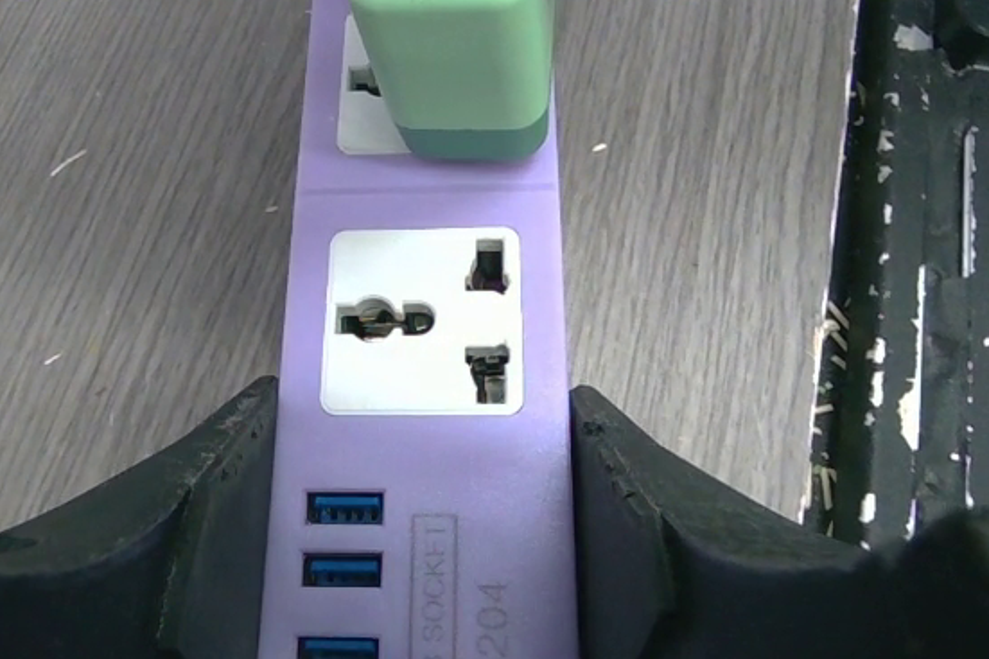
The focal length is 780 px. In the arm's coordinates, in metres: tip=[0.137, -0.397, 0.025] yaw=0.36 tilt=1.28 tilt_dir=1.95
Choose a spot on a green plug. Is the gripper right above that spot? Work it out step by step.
Green plug: at (453, 8)
Spot straight below the gripper: (420, 401)
Error right in the image ~ 0.008 m
Error up in the image ~ 0.031 m
Image right, in the arm's axes = (cos(yaw), sin(yaw)) = (cos(0.36), sin(0.36)) = (0.936, 0.352)
Image up, in the arm's axes = (-sin(yaw), cos(yaw)) = (-0.352, 0.936)
Move = error right * image right + error up * image up = 0.008 * (0.936, 0.352) + 0.031 * (-0.352, 0.936) = (-0.003, 0.032) m
Goal = tip + move = (0.137, -0.397) + (-0.003, 0.032) = (0.134, -0.365) m
Distance to move = sqrt((-0.003)**2 + 0.032**2) = 0.032 m
Lined up (within 0.02 m)? 0.032 >= 0.02, so no
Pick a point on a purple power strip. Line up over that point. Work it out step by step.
Purple power strip: at (469, 616)
Spot straight below the gripper: (420, 401)
Error right in the image ~ 0.009 m
Error up in the image ~ -0.040 m
Image right, in the arm's axes = (cos(yaw), sin(yaw)) = (cos(0.36), sin(0.36)) = (0.936, 0.352)
Image up, in the arm's axes = (-sin(yaw), cos(yaw)) = (-0.352, 0.936)
Move = error right * image right + error up * image up = 0.009 * (0.936, 0.352) + (-0.040) * (-0.352, 0.936) = (0.023, -0.034) m
Goal = tip + move = (0.137, -0.397) + (0.023, -0.034) = (0.160, -0.431) m
Distance to move = sqrt(0.023**2 + (-0.034)**2) = 0.041 m
Lined up already (within 0.02 m)? 0.041 >= 0.02, so no
